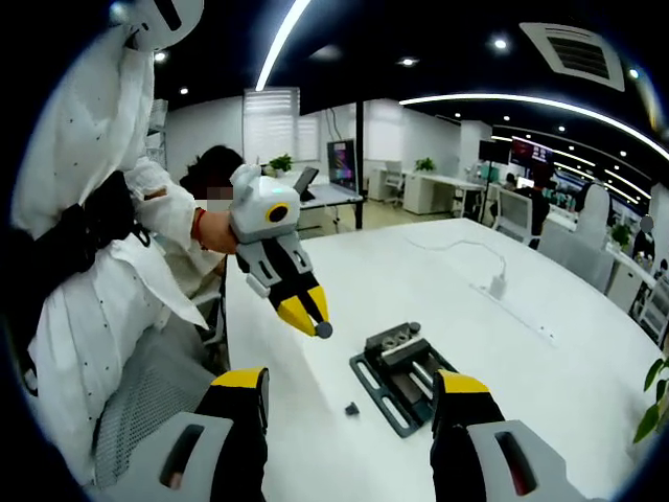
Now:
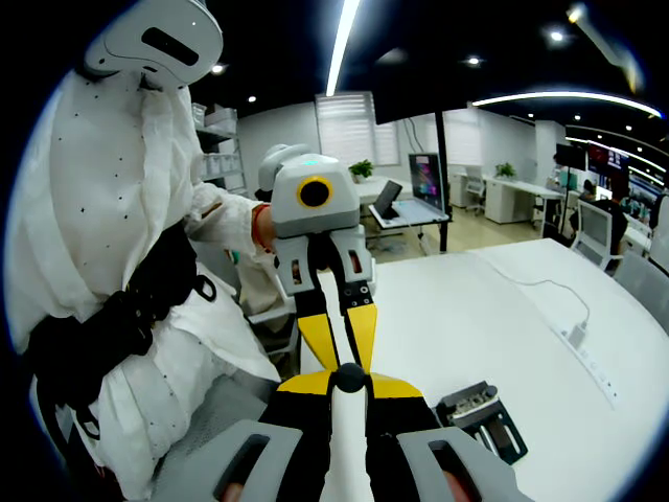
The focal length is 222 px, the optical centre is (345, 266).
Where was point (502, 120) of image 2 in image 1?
[427, 119]
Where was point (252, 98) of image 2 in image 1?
[184, 90]
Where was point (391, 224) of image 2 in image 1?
[307, 205]
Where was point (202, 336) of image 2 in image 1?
[137, 268]
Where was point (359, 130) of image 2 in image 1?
[282, 125]
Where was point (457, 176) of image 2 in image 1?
[376, 170]
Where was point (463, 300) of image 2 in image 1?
[378, 265]
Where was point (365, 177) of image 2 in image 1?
[284, 171]
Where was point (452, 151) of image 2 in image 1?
[373, 146]
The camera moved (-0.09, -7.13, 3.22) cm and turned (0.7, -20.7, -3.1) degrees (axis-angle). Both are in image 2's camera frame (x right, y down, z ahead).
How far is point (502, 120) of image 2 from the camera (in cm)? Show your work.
Match in image 1: (427, 119)
Lens distortion: too large to triangulate
Depth by eye ≈ 359.0 cm
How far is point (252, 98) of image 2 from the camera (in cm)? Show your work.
Match in image 1: (184, 90)
Lens distortion: too large to triangulate
Depth by eye ≈ 270.0 cm
